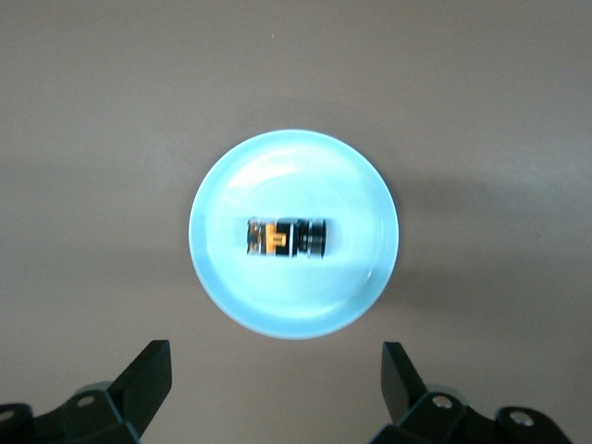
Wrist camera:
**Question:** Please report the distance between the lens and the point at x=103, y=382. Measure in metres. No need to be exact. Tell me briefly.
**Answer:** The point at x=103, y=382 lies at roughly 0.37m from the camera.

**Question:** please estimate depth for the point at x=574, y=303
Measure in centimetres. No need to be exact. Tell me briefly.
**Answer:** The point at x=574, y=303 sits 32cm from the camera.

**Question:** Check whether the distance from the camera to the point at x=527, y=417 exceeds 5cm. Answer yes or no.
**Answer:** yes

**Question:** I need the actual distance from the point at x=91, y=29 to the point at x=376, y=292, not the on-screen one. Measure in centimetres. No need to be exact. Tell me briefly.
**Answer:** Measured point to point, the point at x=91, y=29 and the point at x=376, y=292 are 35cm apart.

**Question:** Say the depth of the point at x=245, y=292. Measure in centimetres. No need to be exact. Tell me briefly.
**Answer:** The camera sees the point at x=245, y=292 at a depth of 34cm.

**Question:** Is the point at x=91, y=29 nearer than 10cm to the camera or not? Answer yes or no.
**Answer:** no

